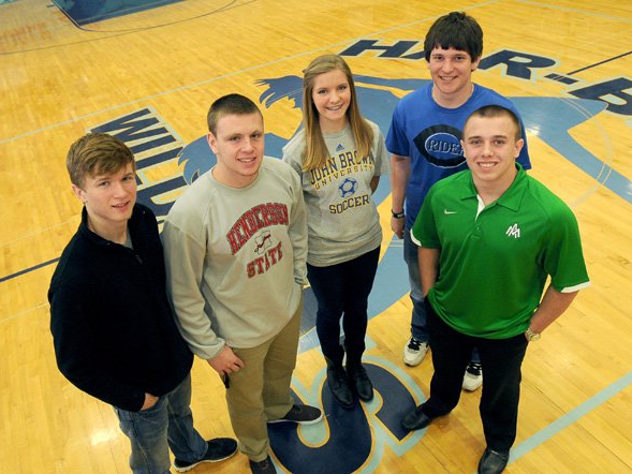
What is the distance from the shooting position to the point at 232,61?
27.3 ft

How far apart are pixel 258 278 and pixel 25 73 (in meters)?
9.42

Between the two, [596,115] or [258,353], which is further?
[596,115]

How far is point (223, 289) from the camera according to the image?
1944mm

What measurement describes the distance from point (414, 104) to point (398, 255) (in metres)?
1.78

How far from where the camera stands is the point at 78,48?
10.5 m

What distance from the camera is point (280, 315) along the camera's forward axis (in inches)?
84.0

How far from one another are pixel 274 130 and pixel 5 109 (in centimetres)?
464

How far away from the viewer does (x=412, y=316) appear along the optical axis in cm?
300

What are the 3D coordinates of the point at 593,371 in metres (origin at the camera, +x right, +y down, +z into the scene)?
(1.52, 0.74, 2.82)

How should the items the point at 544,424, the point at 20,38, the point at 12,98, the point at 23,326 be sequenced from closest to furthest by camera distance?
the point at 544,424 → the point at 23,326 → the point at 12,98 → the point at 20,38

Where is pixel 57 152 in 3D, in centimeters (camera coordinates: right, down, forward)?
(-313, -102, 622)

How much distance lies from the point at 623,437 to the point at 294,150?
6.83ft

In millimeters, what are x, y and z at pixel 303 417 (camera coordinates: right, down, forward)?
(-67, 939, 2676)

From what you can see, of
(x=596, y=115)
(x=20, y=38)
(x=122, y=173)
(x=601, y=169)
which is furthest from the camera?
(x=20, y=38)

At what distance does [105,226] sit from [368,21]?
28.3ft

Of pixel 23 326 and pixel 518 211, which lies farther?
pixel 23 326

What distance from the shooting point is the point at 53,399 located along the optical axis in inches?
121

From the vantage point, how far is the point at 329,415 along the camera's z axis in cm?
273

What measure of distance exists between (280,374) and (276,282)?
0.61m

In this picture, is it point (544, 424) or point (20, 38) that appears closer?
point (544, 424)

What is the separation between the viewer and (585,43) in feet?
23.3

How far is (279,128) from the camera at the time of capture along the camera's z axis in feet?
19.4
